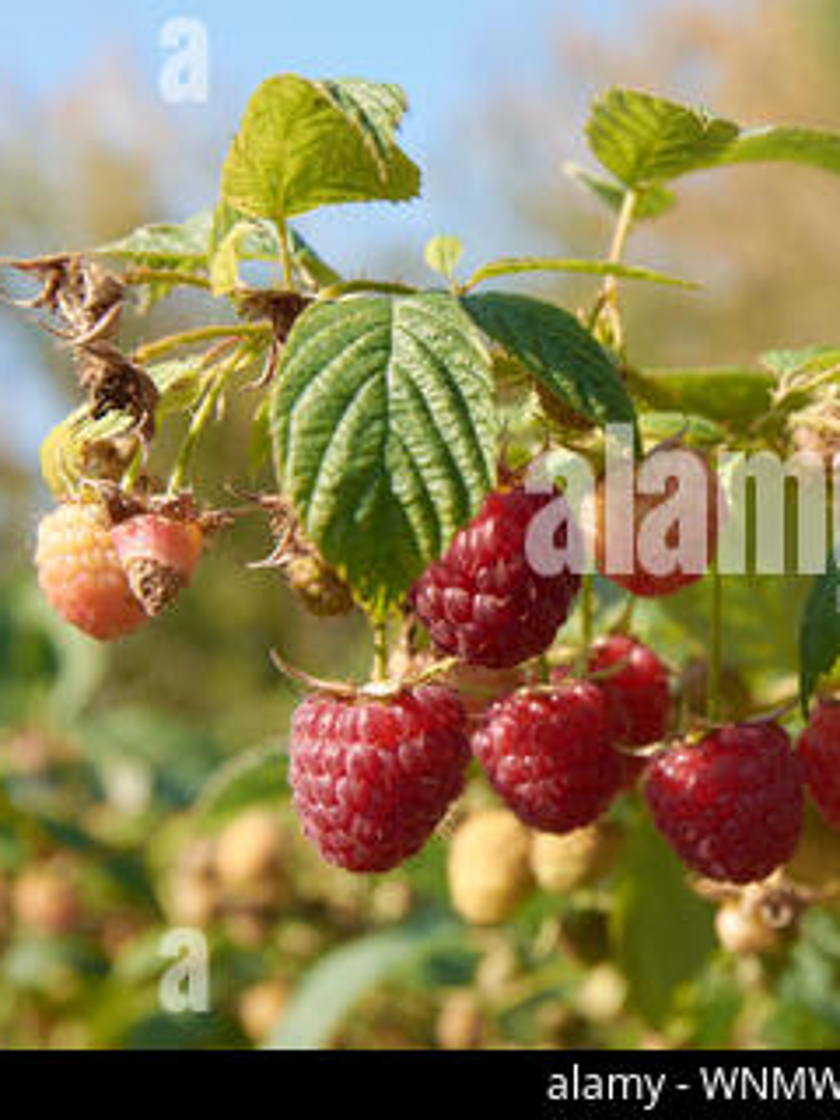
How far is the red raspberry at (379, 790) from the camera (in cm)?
34.7
